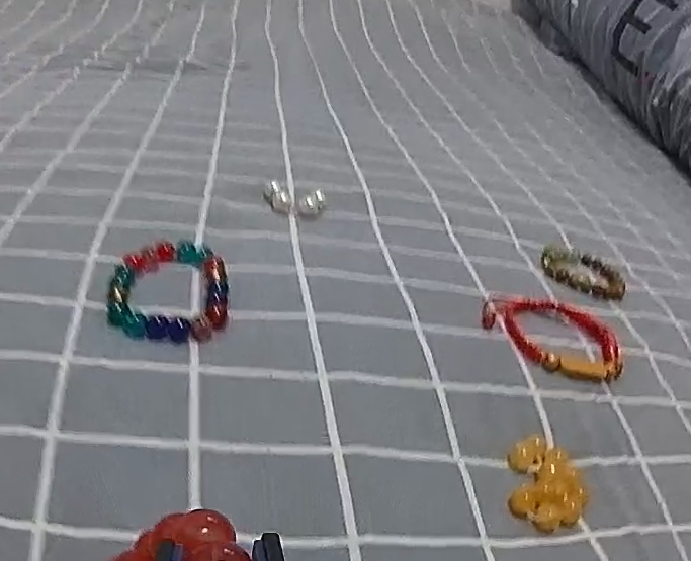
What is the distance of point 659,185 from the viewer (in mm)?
687

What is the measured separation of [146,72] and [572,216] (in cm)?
41.8

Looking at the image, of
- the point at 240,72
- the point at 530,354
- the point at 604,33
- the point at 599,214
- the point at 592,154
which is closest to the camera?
the point at 530,354

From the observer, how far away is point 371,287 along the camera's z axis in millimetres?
305

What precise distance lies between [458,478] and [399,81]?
61.5cm

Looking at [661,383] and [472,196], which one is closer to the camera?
[661,383]

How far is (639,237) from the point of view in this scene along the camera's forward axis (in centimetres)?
49.0

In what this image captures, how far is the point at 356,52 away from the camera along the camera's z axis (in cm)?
81.0

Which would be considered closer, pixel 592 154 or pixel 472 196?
pixel 472 196

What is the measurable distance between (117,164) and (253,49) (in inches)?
16.24

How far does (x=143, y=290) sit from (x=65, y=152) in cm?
17.9

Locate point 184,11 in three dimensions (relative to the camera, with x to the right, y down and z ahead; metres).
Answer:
(-0.212, -0.405, 0.837)

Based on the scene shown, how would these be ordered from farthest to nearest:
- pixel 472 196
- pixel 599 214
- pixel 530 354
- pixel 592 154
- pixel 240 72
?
pixel 592 154 → pixel 240 72 → pixel 599 214 → pixel 472 196 → pixel 530 354

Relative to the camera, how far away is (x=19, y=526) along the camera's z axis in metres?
0.158

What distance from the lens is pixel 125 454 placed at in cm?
19.1

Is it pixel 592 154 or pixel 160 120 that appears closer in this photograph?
pixel 160 120

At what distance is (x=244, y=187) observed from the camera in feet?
1.244

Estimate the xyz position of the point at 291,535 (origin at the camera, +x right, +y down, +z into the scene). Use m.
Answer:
(-0.015, 0.078, 0.181)

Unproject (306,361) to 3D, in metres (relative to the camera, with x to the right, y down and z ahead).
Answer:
(-0.016, 0.032, 0.248)

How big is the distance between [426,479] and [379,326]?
0.084 m

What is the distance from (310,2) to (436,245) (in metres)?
0.738

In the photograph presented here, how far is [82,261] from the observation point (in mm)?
274

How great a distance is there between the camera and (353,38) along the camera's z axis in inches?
33.89
